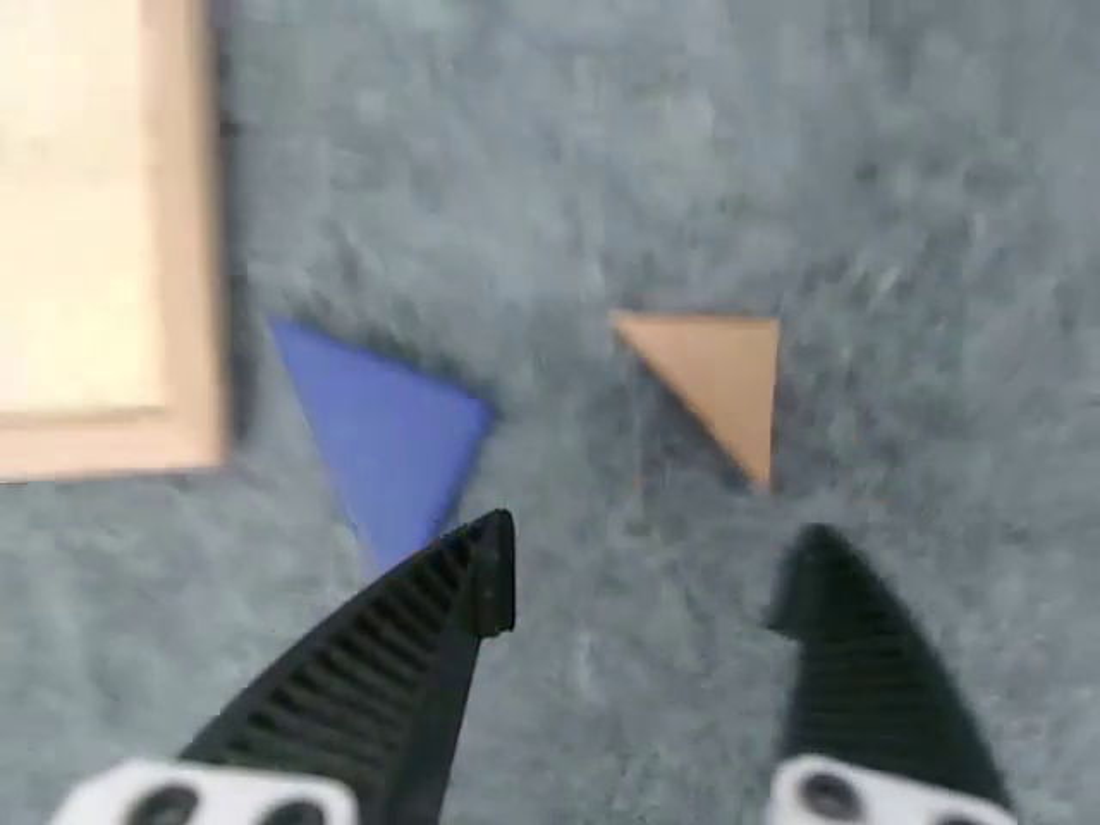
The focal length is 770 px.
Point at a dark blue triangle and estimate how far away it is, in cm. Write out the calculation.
Location: (399, 433)
Opposite edges: (320, 450), (458, 389)
Span in the image = √((458 - 320)² + (450 - 389)²) = 151 px
Real span ≈ 2.9 cm
Depth = focal length × real span / span in the image = 770 × 2.9 / 151 = 14.8 cm
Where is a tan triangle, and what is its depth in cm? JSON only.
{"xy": [715, 360], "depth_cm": 15.6}
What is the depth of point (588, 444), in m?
0.164
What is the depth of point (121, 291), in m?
0.153
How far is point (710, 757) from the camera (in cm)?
16.8
